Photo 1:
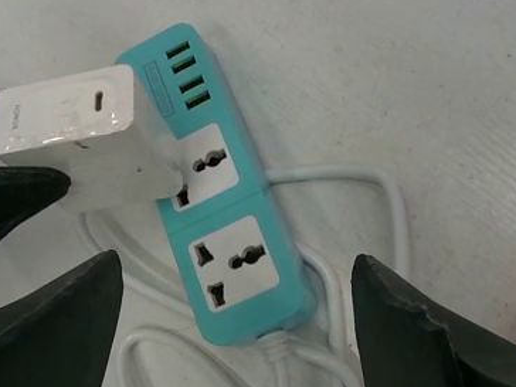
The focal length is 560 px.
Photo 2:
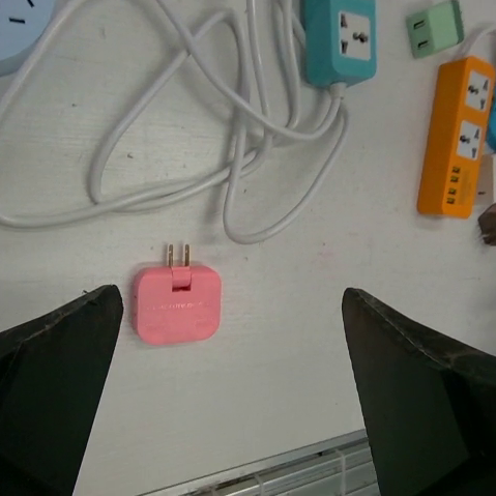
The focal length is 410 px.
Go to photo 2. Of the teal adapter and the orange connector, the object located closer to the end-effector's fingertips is the teal adapter.
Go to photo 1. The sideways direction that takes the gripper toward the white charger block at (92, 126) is left.
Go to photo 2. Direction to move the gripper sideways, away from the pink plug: right.
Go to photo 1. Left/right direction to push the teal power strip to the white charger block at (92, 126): left.
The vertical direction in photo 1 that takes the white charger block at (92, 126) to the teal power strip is down.
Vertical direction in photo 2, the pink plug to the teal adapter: up.
